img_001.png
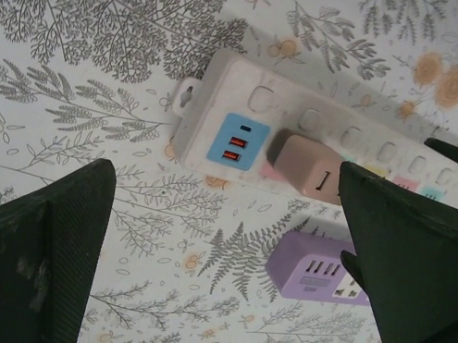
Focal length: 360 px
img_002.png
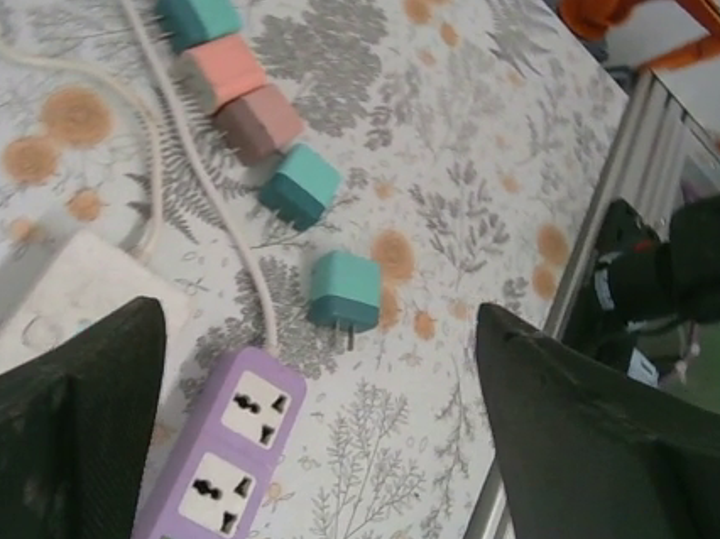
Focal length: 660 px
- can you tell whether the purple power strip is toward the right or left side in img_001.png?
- right
